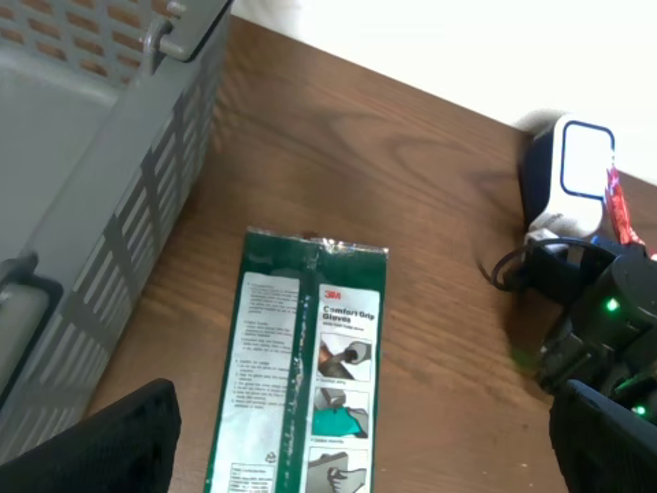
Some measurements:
The left/right displacement of the package at pixel (293, 445) relative to the tool tip is two inches to the left.
For the fingertips to be even with the package at pixel (293, 445), the arm must advance eight inches.
